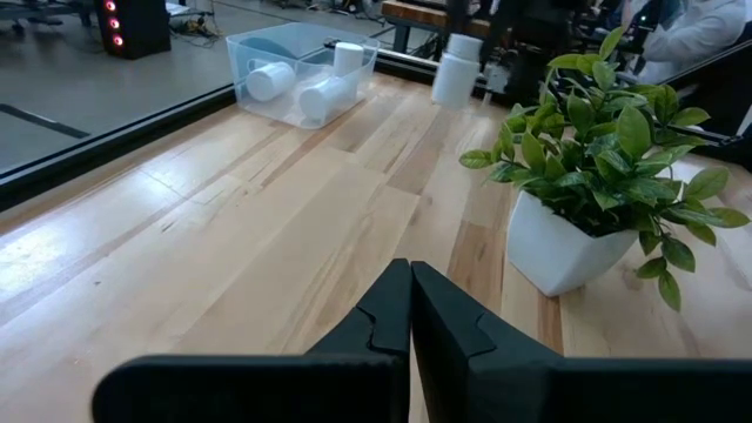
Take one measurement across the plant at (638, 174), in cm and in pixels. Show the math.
Actual size ≈ 14.5 cm
Endpoints: (540, 96), (715, 235)
Size in the image = √((715 − 540)² + (235 − 96)²) = 223 px
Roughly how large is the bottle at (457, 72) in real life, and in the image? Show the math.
Actual size ≈ 7.5 cm
Endpoints: (447, 106), (468, 37)
Size in the image = √((468 − 447)² + (106 − 37)²) = 72 px
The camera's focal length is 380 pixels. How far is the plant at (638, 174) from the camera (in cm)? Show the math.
Depth = focal length × actual size ÷ size in the image = 380 × 14.5 ÷ 223 = 24.7 cm
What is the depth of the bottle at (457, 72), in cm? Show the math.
Depth = focal length × actual size ÷ size in the image = 380 × 7.5 ÷ 72 = 39.6 cm
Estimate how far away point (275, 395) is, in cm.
3.5
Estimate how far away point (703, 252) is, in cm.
39.3
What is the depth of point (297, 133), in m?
0.47
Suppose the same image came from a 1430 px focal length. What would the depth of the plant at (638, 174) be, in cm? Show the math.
Depth = focal length × actual size ÷ size in the image = 1430 × 14.5 ÷ 223 = 93.0 cm
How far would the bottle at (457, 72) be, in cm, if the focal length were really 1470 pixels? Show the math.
Depth = focal length × actual size ÷ size in the image = 1470 × 7.5 ÷ 72 = 153.1 cm
